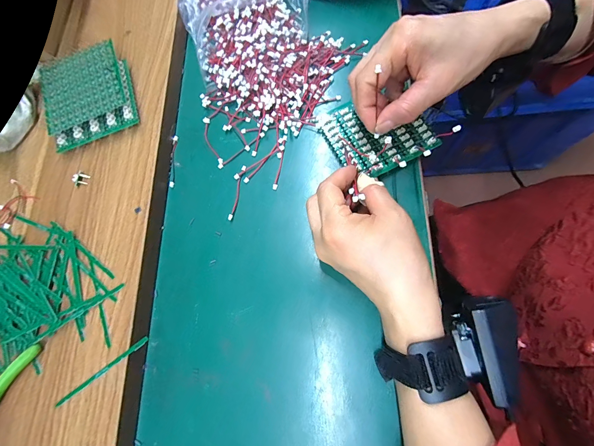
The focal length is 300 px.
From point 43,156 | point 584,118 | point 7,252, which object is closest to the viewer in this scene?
point 7,252

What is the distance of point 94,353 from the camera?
0.248 metres

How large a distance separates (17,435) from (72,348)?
0.073 metres

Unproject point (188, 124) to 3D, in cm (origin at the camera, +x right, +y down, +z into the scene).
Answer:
(-11.8, -10.8, 32.5)

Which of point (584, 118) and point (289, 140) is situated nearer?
point (289, 140)

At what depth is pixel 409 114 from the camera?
0.769ft

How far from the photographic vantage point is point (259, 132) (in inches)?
12.09

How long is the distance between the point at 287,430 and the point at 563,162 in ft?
3.654

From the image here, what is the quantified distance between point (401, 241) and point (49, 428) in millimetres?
308

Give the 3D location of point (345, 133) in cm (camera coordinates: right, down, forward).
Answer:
(4.6, -8.7, 28.7)

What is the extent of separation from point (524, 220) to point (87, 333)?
44.7 cm

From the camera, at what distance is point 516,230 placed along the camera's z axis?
0.332 m

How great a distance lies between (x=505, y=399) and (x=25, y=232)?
0.421 metres

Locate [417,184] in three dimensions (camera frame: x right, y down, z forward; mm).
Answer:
(113, -36, 278)

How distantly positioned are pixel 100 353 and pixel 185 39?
13.26 inches

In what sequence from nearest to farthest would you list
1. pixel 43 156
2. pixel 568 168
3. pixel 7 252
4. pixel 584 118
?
pixel 7 252 < pixel 43 156 < pixel 584 118 < pixel 568 168

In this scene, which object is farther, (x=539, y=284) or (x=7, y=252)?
(x=7, y=252)

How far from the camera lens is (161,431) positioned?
25.2 cm

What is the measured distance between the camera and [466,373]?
20.3 cm

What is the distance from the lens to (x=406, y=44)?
0.210 meters

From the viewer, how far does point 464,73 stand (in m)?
0.219

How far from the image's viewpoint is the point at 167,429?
0.827 feet
